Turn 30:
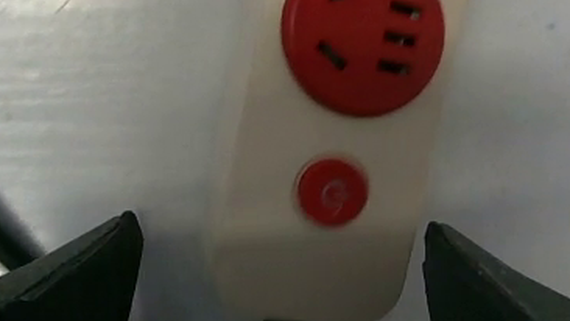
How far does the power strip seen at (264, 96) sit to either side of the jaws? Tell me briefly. 0.3 cm to the left, more or less.
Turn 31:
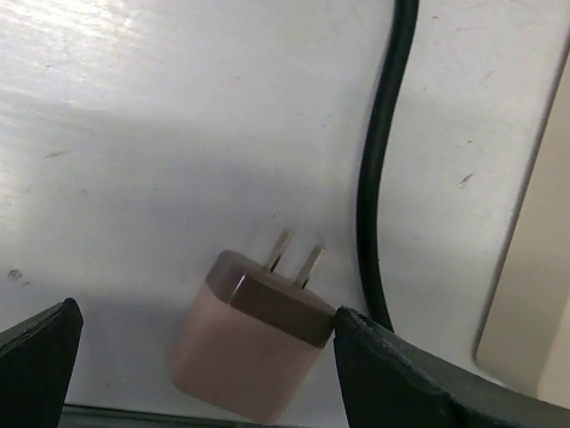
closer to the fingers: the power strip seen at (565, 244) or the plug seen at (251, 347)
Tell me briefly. My pick is the plug.
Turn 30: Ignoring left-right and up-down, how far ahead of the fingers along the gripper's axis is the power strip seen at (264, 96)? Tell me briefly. 1.0 cm from the fingertips.
